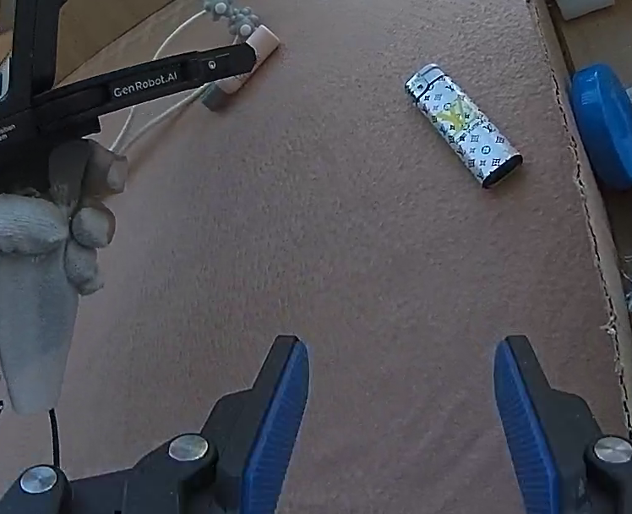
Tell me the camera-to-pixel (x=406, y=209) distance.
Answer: 253 mm.
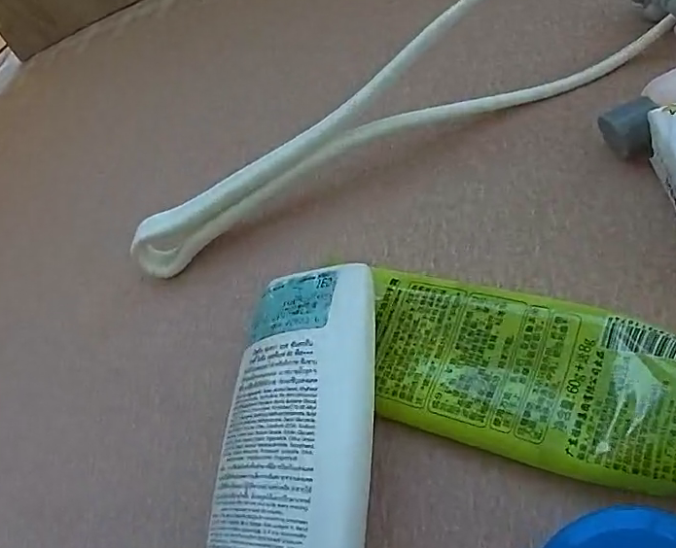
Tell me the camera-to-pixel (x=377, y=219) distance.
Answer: 202 mm.
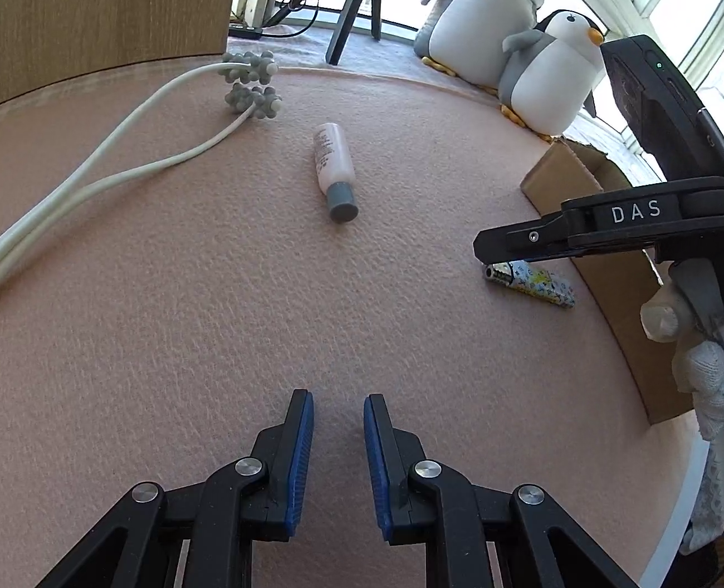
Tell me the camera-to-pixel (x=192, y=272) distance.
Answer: 137 mm.
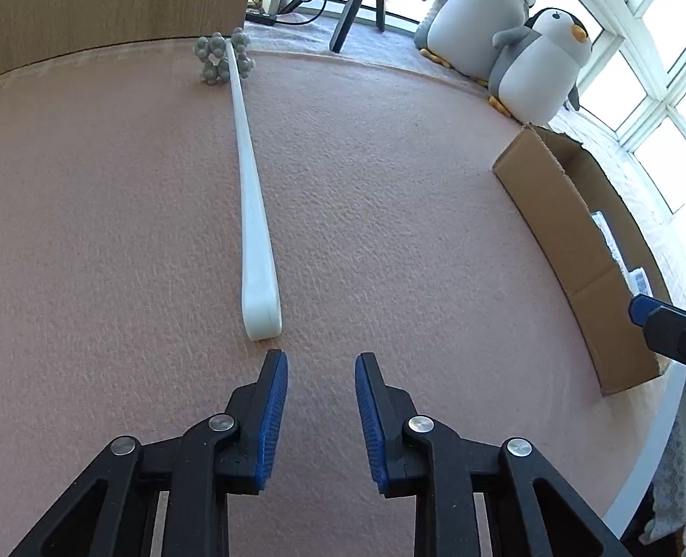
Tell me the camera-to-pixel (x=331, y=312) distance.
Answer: 166 mm.
